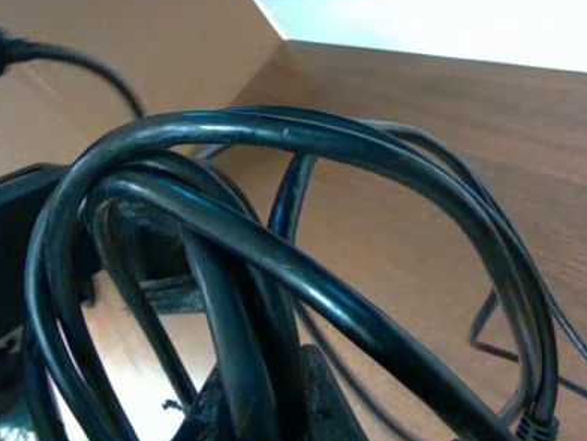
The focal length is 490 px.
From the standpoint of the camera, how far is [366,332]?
0.220ft

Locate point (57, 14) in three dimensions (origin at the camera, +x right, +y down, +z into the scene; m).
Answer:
(-0.400, -0.349, 0.792)

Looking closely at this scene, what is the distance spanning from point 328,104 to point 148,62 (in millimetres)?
356

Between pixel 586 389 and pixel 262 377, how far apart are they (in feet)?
1.431

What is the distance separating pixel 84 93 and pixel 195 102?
0.218 metres

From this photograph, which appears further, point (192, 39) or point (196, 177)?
point (192, 39)

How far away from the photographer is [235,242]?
7.2 centimetres

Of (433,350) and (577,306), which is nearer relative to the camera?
(577,306)

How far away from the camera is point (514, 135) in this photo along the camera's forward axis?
23.21 inches

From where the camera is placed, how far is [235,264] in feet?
0.251

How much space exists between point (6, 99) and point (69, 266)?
845 mm

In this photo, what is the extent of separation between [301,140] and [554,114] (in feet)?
1.946

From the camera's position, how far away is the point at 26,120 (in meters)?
0.824

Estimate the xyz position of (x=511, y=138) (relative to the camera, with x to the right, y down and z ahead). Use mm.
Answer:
(261, -98, 590)

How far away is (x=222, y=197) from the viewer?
7.8cm

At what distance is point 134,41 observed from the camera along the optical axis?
0.875m

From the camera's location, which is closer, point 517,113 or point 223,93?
point 517,113

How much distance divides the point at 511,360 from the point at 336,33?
2.156 ft

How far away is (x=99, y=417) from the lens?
0.367ft

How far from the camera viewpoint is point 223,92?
1.012 meters

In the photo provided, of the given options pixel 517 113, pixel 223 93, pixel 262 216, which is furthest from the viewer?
pixel 223 93

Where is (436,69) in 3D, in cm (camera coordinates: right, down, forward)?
(21.5, -22.7, 73.1)

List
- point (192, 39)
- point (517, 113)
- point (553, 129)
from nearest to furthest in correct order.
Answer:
point (553, 129) → point (517, 113) → point (192, 39)
